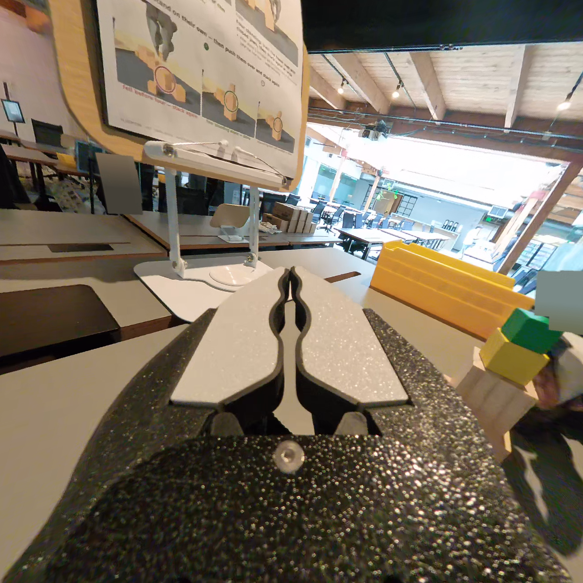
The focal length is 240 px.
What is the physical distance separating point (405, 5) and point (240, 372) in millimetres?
3303

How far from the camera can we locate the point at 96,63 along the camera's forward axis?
0.215 metres

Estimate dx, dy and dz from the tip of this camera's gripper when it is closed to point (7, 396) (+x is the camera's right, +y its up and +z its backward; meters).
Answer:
(-0.180, -0.076, -0.011)

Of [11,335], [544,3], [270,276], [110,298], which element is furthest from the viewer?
[544,3]

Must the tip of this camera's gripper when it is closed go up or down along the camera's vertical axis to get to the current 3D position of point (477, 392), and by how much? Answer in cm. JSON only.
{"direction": "down", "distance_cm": 8.3}

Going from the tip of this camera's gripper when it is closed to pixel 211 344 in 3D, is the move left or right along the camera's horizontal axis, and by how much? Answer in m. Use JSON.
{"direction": "left", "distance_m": 0.026}

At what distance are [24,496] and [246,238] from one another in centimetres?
212.8

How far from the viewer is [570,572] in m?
0.156

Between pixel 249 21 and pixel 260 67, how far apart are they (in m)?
0.045

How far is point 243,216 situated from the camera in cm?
206.3

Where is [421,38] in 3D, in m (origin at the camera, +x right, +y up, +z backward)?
(1.132, 2.211, -2.137)

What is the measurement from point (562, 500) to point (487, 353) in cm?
14.6

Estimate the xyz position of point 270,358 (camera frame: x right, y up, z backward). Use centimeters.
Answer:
(-0.7, -2.1, -7.6)

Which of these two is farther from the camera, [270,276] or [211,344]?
[270,276]

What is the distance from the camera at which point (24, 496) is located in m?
0.118

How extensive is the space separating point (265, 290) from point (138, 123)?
0.262 m

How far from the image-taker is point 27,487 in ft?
0.399

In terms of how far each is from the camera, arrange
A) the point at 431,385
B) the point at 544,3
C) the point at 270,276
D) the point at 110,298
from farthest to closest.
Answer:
the point at 544,3 > the point at 110,298 > the point at 270,276 > the point at 431,385

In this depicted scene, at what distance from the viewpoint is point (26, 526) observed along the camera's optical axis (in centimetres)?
11.0

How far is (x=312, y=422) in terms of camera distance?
200 mm

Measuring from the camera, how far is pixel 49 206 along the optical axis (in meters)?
2.914

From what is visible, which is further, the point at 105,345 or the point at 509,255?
the point at 509,255

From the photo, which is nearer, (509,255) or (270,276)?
(270,276)

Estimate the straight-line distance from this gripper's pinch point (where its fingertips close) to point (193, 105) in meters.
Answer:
0.272

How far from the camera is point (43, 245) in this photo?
120.8 cm

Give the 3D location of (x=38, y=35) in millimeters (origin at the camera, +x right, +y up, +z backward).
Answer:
(-5091, 5146, -4926)

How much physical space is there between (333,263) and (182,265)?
0.412 meters
